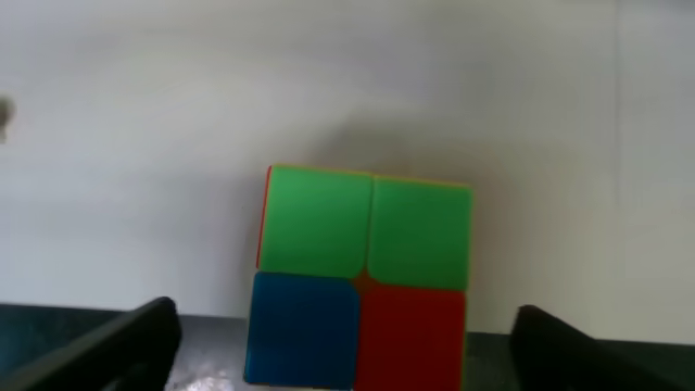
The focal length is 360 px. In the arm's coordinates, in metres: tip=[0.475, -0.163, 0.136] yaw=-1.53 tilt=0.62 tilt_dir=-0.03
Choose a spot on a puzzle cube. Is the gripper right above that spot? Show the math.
Puzzle cube: at (364, 270)
Going straight down, the gripper lands at: (346, 308)
Error right in the image ≈ 0.004 m
Error up in the image ≈ 0.011 m
Image right, in the arm's axes = (cos(yaw), sin(yaw)) = (cos(-1.53), sin(-1.53)) = (0.041, -0.999)
Image up, in the arm's axes = (-sin(yaw), cos(yaw)) = (0.999, 0.041)
Move = error right · image right + error up · image up = 0.004 · (0.041, -0.999) + 0.011 · (0.999, 0.041) = (0.011, -0.004) m
Goal = tip + move = (0.475, -0.163) + (0.011, -0.004) = (0.486, -0.167) m
Distance to move = √(0.011² + (-0.004)²) = 0.012 m
Lined up (within 0.02 m)? 0.012 < 0.02, so yes
